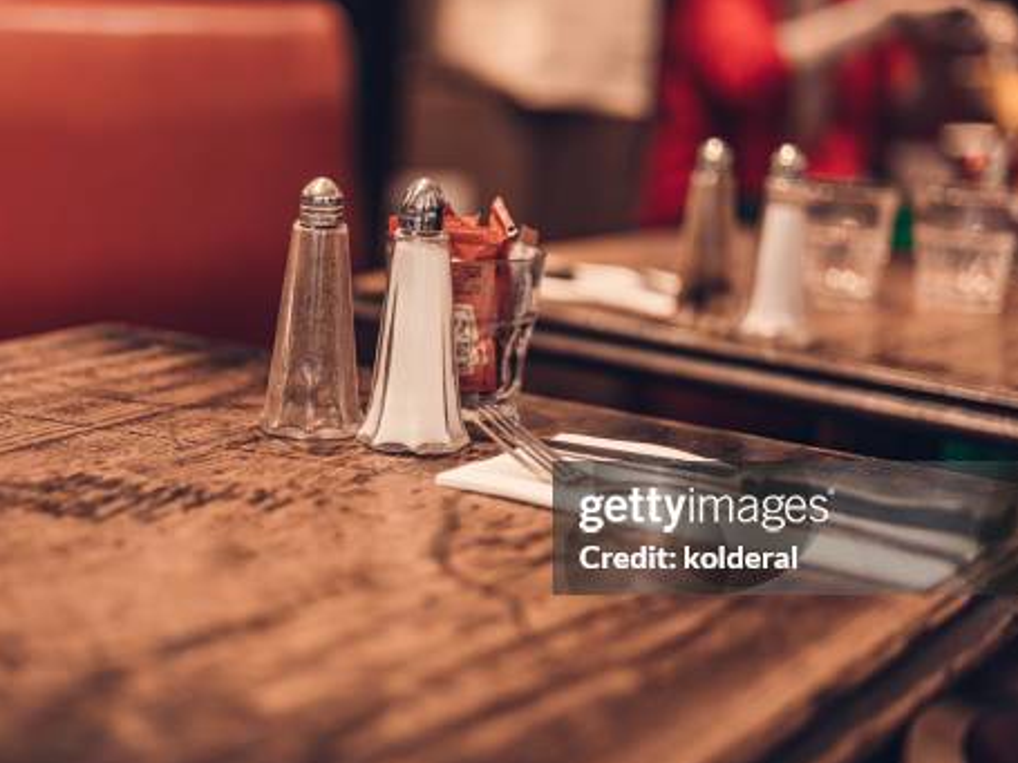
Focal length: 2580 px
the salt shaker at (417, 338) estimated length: 105mm.
